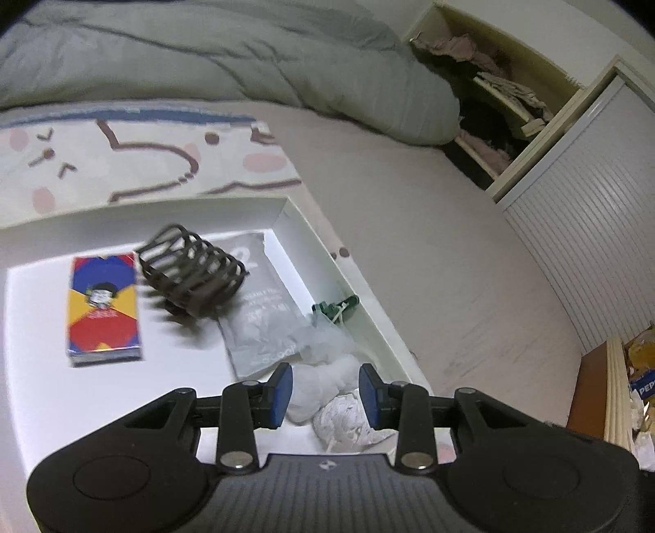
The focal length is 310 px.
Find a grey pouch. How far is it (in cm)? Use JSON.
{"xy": [260, 321], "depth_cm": 24.7}
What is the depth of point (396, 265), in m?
0.459
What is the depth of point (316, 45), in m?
0.602
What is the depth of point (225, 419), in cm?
7.8
